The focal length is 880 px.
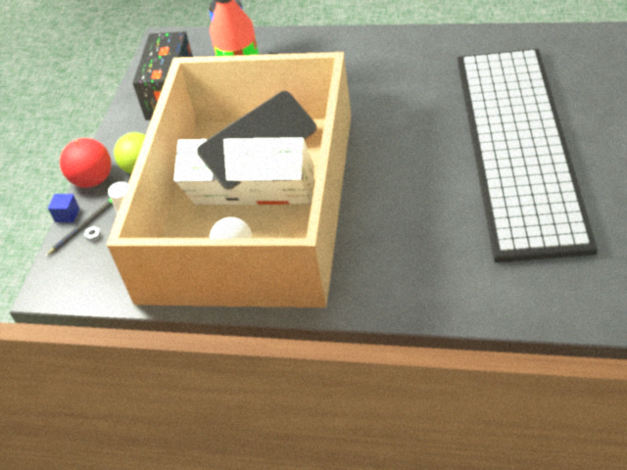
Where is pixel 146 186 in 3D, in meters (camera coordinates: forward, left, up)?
(1.183, 0.226, 0.065)

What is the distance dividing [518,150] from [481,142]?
5.5 cm

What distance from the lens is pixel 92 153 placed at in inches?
50.87

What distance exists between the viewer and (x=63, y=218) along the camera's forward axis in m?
1.28

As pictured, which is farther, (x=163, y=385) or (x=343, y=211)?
(x=343, y=211)

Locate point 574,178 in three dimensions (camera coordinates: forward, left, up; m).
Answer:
(1.203, -0.359, 0.077)

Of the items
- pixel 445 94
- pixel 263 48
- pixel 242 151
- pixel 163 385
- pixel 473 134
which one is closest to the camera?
pixel 163 385

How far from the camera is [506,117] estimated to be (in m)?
1.30

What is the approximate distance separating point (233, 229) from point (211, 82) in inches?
11.95

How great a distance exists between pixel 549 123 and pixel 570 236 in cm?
22.3

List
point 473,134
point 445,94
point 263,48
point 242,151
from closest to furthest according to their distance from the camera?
point 242,151, point 473,134, point 445,94, point 263,48

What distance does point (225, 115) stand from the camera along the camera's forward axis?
4.556 ft

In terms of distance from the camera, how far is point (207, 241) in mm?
1062

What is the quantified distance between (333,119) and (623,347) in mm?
470

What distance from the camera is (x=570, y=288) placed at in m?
1.10

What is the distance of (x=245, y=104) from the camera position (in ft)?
4.49

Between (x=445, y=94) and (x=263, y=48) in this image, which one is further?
(x=263, y=48)

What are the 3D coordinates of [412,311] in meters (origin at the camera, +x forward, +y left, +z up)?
(1.102, -0.125, -0.097)

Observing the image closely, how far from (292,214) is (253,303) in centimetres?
16.4

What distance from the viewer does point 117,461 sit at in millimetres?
1013

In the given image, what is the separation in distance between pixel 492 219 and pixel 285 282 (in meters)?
0.29

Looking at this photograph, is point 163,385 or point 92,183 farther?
point 92,183

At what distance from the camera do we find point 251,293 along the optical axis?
3.669ft
